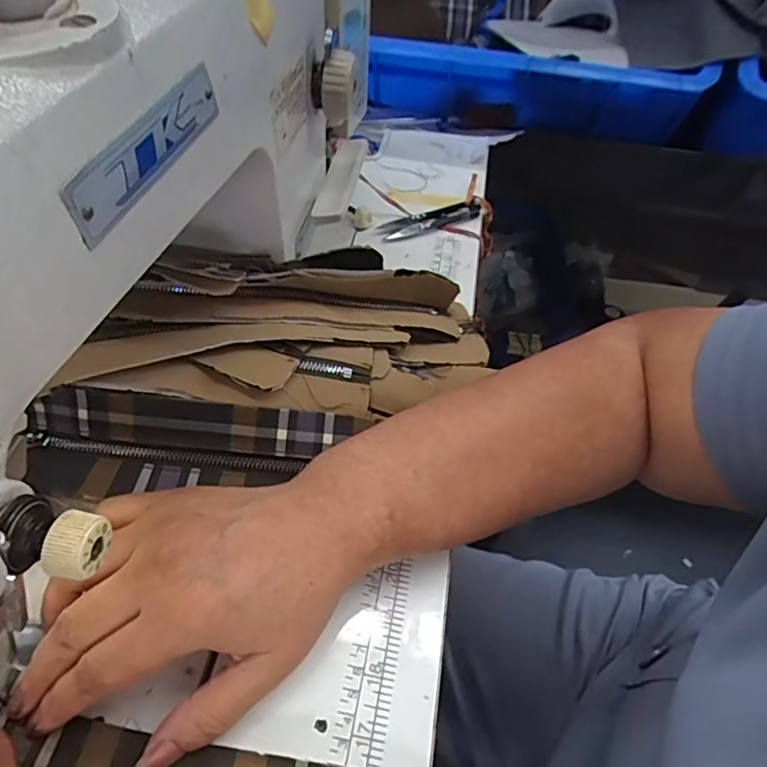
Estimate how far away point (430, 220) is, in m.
0.505
